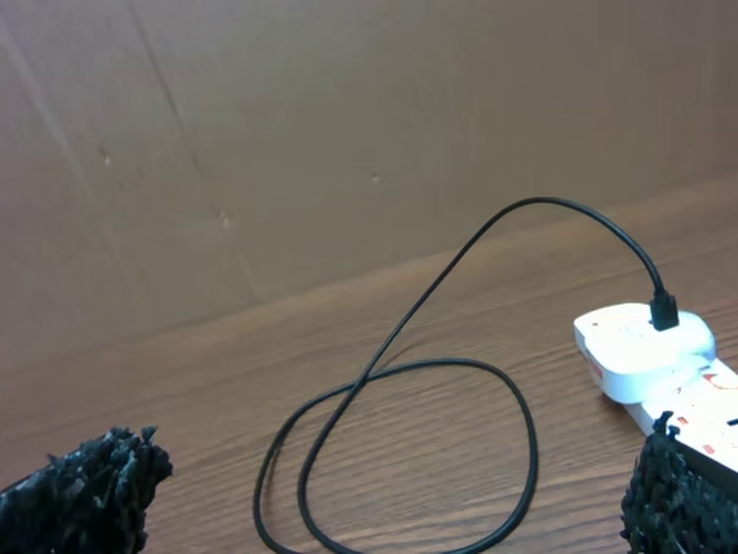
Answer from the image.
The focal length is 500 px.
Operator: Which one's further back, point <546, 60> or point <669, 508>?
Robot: point <546, 60>
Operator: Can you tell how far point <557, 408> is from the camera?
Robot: 337mm
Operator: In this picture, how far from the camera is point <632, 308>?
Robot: 369mm
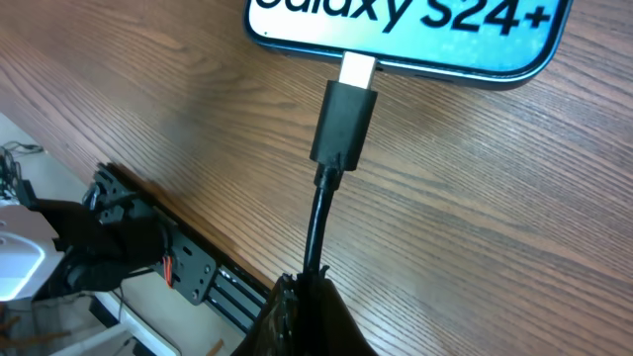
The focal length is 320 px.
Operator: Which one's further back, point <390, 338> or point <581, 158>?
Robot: point <390, 338>
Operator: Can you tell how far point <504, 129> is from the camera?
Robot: 278mm
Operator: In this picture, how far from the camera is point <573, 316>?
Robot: 264mm
